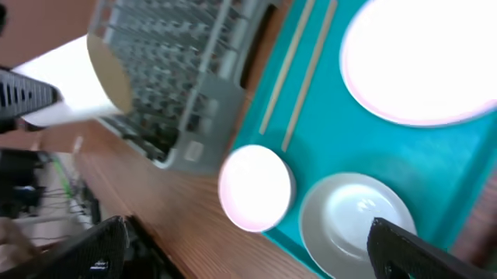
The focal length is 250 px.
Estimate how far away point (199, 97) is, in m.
0.38
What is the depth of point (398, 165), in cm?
29.8
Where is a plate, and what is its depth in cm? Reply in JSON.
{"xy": [349, 198], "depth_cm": 31.8}
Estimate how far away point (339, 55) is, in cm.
35.9
